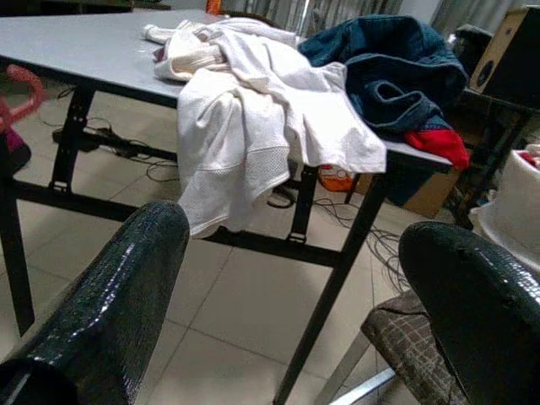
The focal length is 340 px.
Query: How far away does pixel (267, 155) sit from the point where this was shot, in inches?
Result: Roughly 16.9 in
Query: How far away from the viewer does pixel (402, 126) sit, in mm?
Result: Roughly 494 mm
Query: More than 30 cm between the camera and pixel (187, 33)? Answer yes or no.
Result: Yes
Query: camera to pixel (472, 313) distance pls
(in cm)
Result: Roughly 7.3 cm
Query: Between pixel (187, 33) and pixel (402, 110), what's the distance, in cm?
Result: Roughly 37.5 cm
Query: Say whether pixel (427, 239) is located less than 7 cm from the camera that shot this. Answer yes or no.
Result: No
